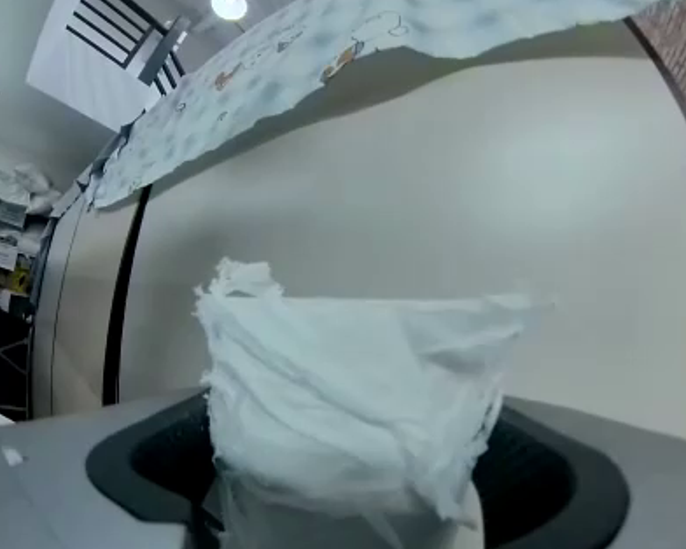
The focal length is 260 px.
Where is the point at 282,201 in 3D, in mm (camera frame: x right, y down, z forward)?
(-67, -80, 281)

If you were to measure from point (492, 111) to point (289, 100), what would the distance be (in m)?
0.234

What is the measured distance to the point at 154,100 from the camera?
2.032 metres

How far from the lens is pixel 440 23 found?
21.1 cm

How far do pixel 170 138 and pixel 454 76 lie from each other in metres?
0.582

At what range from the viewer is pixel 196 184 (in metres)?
0.403

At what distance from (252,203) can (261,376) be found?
0.911 ft

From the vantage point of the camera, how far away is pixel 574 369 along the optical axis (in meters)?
0.129

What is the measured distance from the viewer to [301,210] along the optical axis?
0.867 ft

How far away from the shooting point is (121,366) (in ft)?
1.465

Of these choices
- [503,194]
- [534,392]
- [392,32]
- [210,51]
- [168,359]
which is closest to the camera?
[534,392]

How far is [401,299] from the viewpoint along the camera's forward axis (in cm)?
19.6

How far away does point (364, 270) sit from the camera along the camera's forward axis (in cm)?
21.6

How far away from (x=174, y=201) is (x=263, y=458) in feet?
1.688

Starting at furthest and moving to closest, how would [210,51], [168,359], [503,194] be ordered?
[210,51] > [168,359] > [503,194]

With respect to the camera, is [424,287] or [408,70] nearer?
[424,287]

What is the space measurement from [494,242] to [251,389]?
0.573 feet

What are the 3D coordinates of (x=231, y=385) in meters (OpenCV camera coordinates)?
(-0.034, 0.034, 0.074)

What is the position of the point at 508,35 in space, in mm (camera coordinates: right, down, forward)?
(157, -223, 167)

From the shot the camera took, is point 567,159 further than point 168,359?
No

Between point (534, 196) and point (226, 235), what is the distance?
33.3 cm

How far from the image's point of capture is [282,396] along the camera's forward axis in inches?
2.81

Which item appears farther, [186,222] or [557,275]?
[186,222]
